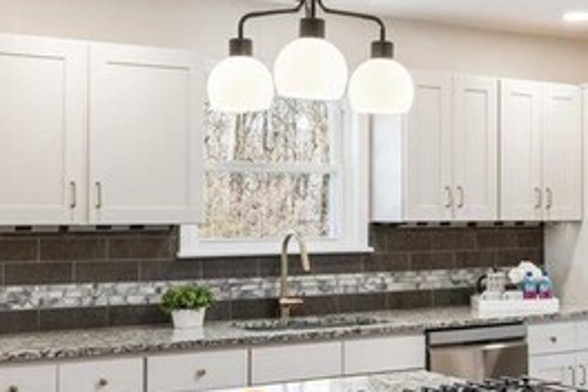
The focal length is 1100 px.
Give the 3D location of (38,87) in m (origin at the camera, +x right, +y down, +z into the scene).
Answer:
(-0.99, -0.42, 4.53)

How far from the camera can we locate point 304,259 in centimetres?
513

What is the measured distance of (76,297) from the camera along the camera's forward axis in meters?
4.94

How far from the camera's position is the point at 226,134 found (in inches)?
210

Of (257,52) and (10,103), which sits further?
(257,52)

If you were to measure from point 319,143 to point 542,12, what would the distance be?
4.26ft

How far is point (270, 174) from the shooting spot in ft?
17.9

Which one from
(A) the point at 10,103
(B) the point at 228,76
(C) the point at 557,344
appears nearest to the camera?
(B) the point at 228,76

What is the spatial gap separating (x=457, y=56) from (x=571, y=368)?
5.86ft

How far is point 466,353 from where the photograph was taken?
5060 millimetres

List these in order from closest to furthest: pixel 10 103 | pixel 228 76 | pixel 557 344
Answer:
pixel 228 76
pixel 10 103
pixel 557 344

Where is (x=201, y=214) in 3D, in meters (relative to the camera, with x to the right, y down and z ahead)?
(-0.39, 0.08, 4.89)

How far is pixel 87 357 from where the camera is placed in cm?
426

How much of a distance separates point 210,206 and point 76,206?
845 mm

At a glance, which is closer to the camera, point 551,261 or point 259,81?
point 259,81

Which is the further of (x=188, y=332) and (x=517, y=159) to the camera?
(x=517, y=159)

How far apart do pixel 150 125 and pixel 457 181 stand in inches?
64.3

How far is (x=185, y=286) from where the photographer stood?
511 centimetres

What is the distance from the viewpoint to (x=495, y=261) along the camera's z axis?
19.9 ft

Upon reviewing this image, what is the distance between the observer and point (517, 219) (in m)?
5.70

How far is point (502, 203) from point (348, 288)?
2.99 feet

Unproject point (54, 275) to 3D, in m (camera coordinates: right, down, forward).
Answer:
(-1.01, 0.34, 4.91)

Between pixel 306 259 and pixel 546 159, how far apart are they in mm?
1538
